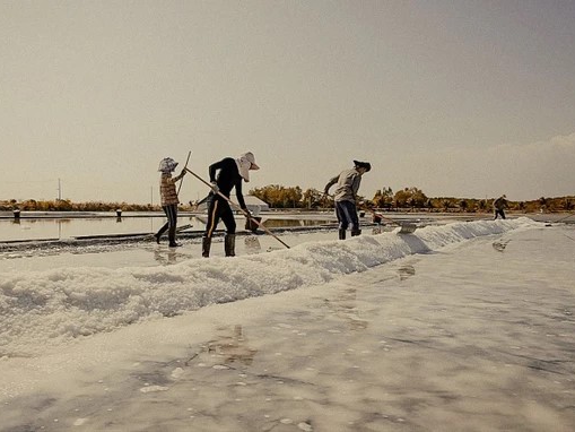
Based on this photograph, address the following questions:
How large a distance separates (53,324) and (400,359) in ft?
8.10

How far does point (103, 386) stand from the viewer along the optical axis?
235 centimetres

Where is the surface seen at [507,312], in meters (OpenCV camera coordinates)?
(2.06, 0.91, 4.37)

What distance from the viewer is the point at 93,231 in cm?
1535

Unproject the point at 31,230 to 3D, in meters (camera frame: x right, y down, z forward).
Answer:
(-9.33, 0.52, 15.55)

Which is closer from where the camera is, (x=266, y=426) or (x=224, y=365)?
(x=266, y=426)

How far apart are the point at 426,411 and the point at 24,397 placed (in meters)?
1.97

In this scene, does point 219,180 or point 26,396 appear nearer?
point 26,396

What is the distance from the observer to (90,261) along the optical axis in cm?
723

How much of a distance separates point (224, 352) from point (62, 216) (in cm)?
3326

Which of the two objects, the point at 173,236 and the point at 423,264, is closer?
the point at 423,264

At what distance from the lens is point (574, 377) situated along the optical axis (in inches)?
106

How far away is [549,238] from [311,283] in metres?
13.3

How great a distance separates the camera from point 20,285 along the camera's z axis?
3350mm

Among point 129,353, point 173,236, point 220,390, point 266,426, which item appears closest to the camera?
point 266,426

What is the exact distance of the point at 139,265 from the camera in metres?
6.71

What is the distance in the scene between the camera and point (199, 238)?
13058 millimetres

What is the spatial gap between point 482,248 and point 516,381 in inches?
407

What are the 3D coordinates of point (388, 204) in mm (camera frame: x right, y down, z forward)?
(17455, -2061, 79793)

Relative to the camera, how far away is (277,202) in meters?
79.4

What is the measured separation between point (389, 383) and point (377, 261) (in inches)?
239

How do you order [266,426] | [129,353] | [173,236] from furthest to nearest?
[173,236], [129,353], [266,426]

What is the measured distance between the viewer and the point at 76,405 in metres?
2.08
